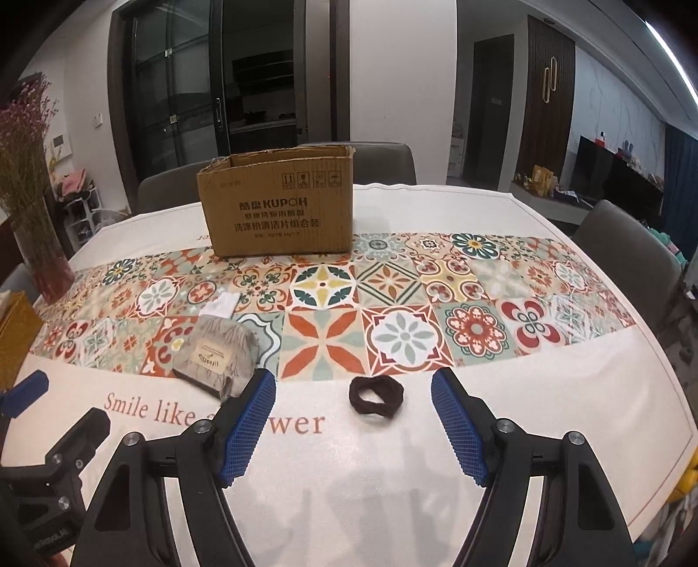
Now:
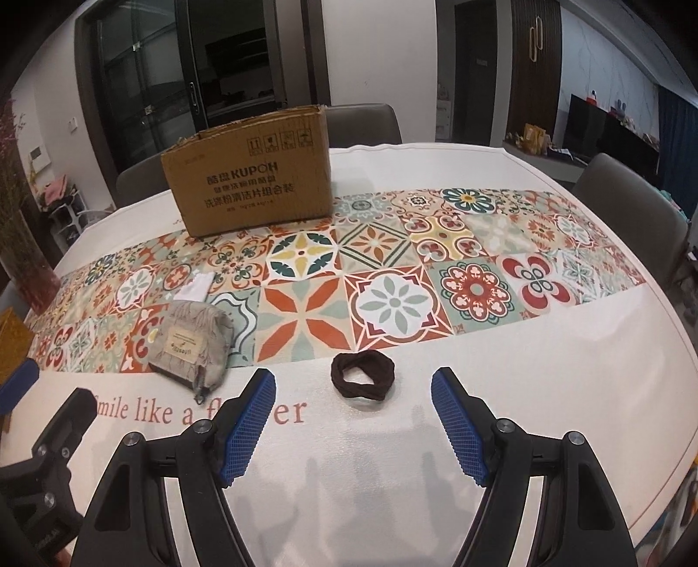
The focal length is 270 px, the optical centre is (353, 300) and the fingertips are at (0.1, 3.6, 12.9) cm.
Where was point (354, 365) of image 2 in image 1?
[368, 387]
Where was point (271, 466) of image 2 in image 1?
[288, 471]
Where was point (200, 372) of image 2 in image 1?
[227, 382]
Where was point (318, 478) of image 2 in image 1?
[331, 484]
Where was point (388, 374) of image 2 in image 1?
[398, 396]
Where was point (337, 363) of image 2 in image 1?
[355, 384]
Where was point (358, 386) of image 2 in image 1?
[371, 404]
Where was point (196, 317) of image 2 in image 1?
[226, 333]
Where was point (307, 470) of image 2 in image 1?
[321, 477]
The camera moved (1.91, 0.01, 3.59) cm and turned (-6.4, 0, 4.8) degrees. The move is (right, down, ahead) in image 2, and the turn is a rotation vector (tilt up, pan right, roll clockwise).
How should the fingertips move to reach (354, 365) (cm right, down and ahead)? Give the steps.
In image 1: (368, 387)
Lens distortion: too large to triangulate
Estimated depth ≈ 21.3 cm
Right of the camera ≈ 0.1 cm
Down from the camera ≈ 5.3 cm
From the fingertips = (right, down, depth) - fingertips = (0.1, 5.3, 21.3) - (0.1, 3.6, 12.9) = (0.0, 1.7, 8.4) cm
Between the fingers? no
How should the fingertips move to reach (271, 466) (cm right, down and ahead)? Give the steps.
In image 1: (288, 471)
Lens distortion: too large to triangulate
Estimated depth ≈ 16.4 cm
Right of the camera ≈ -6.0 cm
Down from the camera ≈ 12.1 cm
From the fingertips = (right, down, depth) - fingertips = (-6.0, 12.1, 16.4) - (0.1, 3.6, 12.9) = (-6.1, 8.5, 3.5) cm
Between the fingers? no
